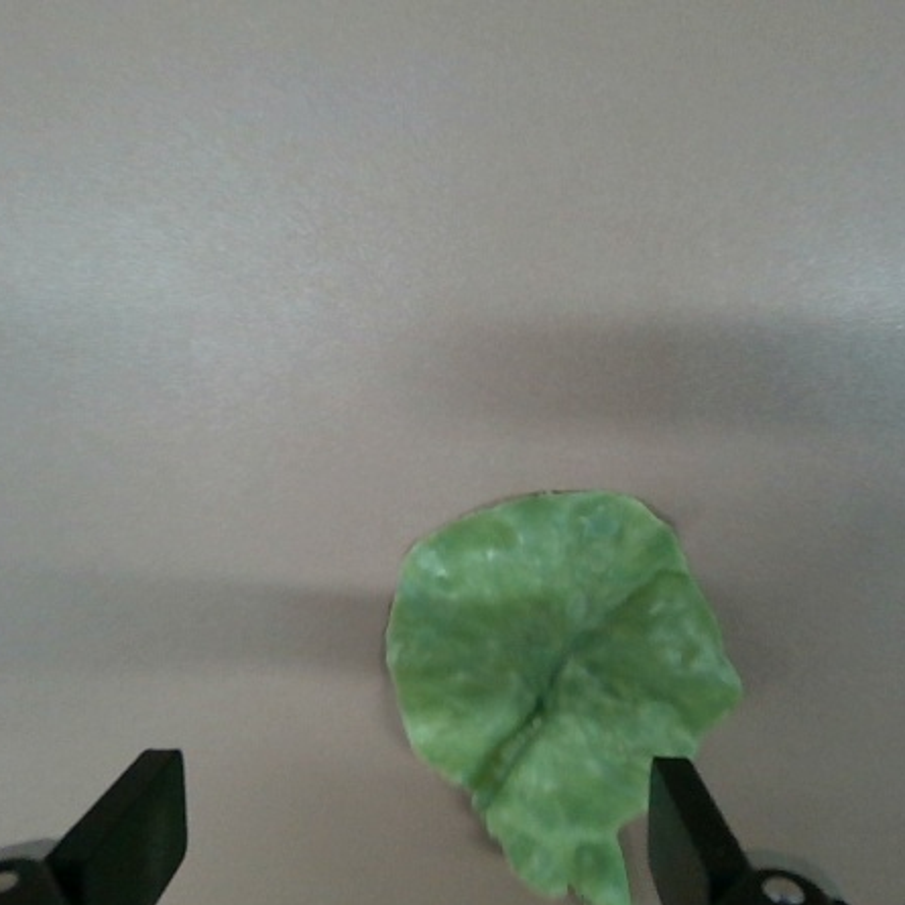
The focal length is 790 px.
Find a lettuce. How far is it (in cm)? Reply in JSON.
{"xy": [554, 649], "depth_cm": 26.1}
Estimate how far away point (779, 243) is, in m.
0.235
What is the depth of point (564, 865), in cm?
26.5
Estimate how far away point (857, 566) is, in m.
0.256
